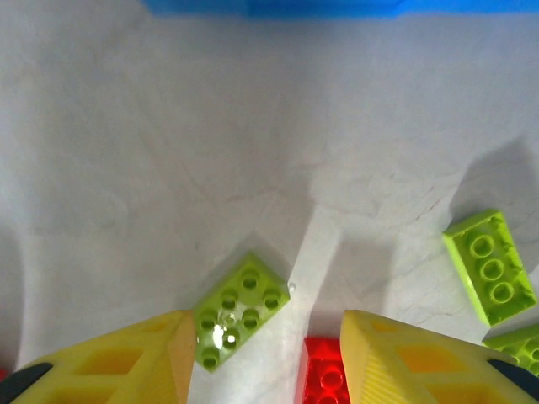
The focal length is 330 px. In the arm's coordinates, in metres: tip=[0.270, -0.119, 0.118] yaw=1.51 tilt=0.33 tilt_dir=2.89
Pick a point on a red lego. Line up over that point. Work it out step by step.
Red lego: pixel (321, 385)
Where the gripper would land: (254, 242)
Error right in the image ≈ 0.036 m
Error up in the image ≈ -0.080 m
Image right, in the arm's axes = (cos(yaw), sin(yaw)) = (cos(1.51), sin(1.51)) = (0.061, 0.998)
Image up, in the arm's axes = (-sin(yaw), cos(yaw)) = (-0.998, 0.061)
Move = error right · image right + error up · image up = 0.036 · (0.061, 0.998) + (-0.080) · (-0.998, 0.061) = (0.082, 0.031) m
New position = tip + move = (0.270, -0.119) + (0.082, 0.031) = (0.352, -0.088) m
Distance to move = √(0.082² + 0.031²) = 0.088 m
Lined up to begin with (within 0.02 m)? 0.088 ≥ 0.02, so no
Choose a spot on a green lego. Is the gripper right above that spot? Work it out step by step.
Green lego: pixel (480, 244)
Where the gripper would land: (254, 242)
Error right in the image ≈ 0.129 m
Error up in the image ≈ -0.002 m
Image right, in the arm's axes = (cos(yaw), sin(yaw)) = (cos(1.51), sin(1.51)) = (0.061, 0.998)
Image up, in the arm's axes = (-sin(yaw), cos(yaw)) = (-0.998, 0.061)
Move = error right · image right + error up · image up = 0.129 · (0.061, 0.998) + (-0.002) · (-0.998, 0.061) = (0.010, 0.129) m
New position = tip + move = (0.270, -0.119) + (0.010, 0.129) = (0.280, 0.010) m
Distance to move = √(0.010² + 0.129²) = 0.129 m
Lined up (within 0.02 m)? 0.129 ≥ 0.02, so no
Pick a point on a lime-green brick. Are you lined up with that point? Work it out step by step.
Lime-green brick: pixel (520, 342)
Where the gripper would land: (254, 242)
Error right in the image ≈ 0.162 m
Error up in the image ≈ -0.066 m
Image right, in the arm's axes = (cos(yaw), sin(yaw)) = (cos(1.51), sin(1.51)) = (0.061, 0.998)
Image up, in the arm's axes = (-sin(yaw), cos(yaw)) = (-0.998, 0.061)
Move = error right · image right + error up · image up = 0.162 · (0.061, 0.998) + (-0.066) · (-0.998, 0.061) = (0.076, 0.158) m
New position = tip + move = (0.270, -0.119) + (0.076, 0.158) = (0.346, 0.039) m
Distance to move = √(0.076² + 0.158²) = 0.175 m
Lined up (within 0.02 m)? 0.175 ≥ 0.02, so no
